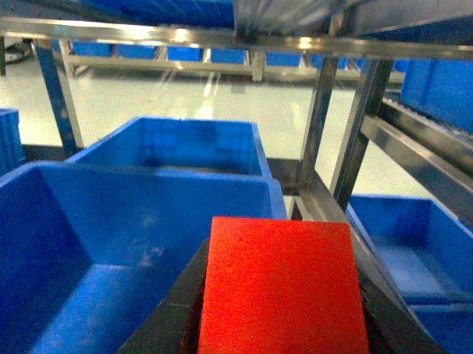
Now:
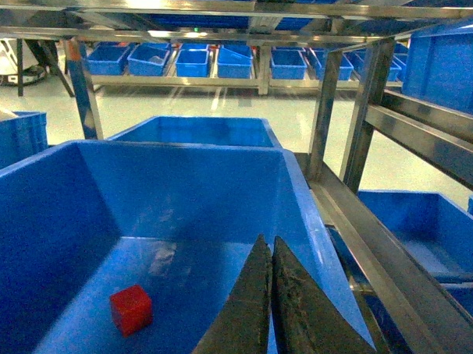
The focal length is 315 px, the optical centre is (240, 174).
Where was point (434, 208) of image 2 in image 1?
[426, 215]
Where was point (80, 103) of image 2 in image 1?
[55, 102]
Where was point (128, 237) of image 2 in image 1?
[99, 265]
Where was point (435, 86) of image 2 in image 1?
[437, 95]
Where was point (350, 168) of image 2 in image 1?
[343, 177]
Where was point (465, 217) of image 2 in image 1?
[456, 227]
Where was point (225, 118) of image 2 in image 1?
[213, 121]
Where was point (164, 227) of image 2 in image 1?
[138, 255]
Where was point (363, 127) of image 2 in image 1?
[358, 136]
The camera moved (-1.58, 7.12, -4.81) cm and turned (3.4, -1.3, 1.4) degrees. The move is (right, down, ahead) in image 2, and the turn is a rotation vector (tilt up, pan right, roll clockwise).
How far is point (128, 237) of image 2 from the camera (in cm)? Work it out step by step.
Match in image 1: (99, 265)
Lens distortion: small
Corrected for the turn = (99, 265) rotated by (-3.4, 1.3, -1.4) degrees = (107, 288)
Parallax in y = 288 - 237 = 51 px
Pixels from centre = 288 - 174 = 114 px
Depth = (focal length * move down - pixels from centre * move ahead) / parallax = (315 * 7.12 - 114 * (-4.81)) / 51 = (2242.8 - (-548.34)) / 51 = 2791.14 / 51 = 54.7 cm
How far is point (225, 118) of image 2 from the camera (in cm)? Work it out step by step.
Match in image 1: (213, 121)
Lens distortion: small
Corrected for the turn = (213, 121) rotated by (-3.4, 1.3, -1.4) degrees = (219, 141)
Parallax in y = 141 - 118 = 23 px
Pixels from centre = 141 - 174 = -33 px
Depth = (focal length * move down - pixels from centre * move ahead) / parallax = (315 * 7.12 - (-33) * (-4.81)) / 23 = (2242.8 - 158.73) / 23 = 2084.07 / 23 = 90.6 cm
